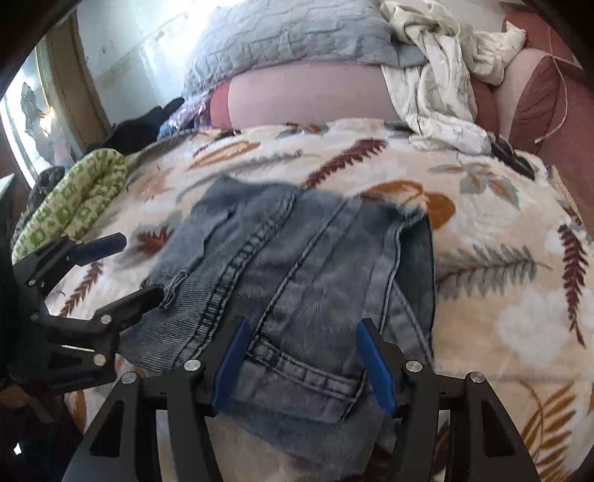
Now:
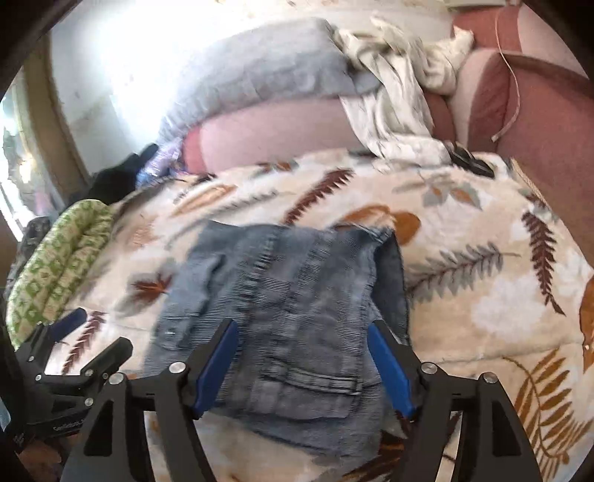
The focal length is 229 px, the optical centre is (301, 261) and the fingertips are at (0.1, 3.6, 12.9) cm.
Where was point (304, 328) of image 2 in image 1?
[307, 303]
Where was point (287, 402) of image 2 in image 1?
[269, 392]
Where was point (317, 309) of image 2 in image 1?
[327, 283]
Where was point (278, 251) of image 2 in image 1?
[293, 213]
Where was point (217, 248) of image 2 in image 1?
[227, 204]
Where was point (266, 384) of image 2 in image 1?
[247, 366]
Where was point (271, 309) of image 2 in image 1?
[272, 275]
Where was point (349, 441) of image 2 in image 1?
[334, 452]
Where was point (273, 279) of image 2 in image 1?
[282, 241]
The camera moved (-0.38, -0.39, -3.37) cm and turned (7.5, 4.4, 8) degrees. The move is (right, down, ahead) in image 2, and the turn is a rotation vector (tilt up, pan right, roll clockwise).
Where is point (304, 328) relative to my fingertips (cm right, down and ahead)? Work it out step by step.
In image 1: (307, 303)
Lens distortion: too large to triangulate
Depth by eye ≈ 16.4 cm
Right of the camera ≈ 0.2 cm
Down from the camera ≈ 5.0 cm
From the fingertips = (right, down, depth) − fingertips = (0.2, 5.0, 16.4) − (0.1, 3.6, 12.9) = (0.1, 1.4, 3.5) cm
Would closing now pinch that exact spot? no
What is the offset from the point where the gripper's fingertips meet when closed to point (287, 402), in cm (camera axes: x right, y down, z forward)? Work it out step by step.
In image 1: (269, 392)
Lens distortion: large, but it mostly cancels out here
Without the rotation = (269, 392) rotated by (-7.5, -4.4, -8) degrees = (270, 442)
Shift in y = 442 − 402 = 40 px
Pixels from centre = 442 − 261 = 181 px
Depth = (focal length × move down − pixels from centre × move ahead) / shift = (229 × (-0.39) − 181 × (-3.37)) / 40 = (-89.31 − (-609.97)) / 40 = 520.66 / 40 = 13.0 cm
Right of the camera ≈ -0.9 cm
Down from the camera ≈ 9.3 cm
From the fingertips = (right, down, depth) − fingertips = (-0.9, 9.3, 13.0) − (0.1, 3.6, 12.9) = (-1.0, 5.7, 0.1) cm
Would closing now pinch that exact spot? no
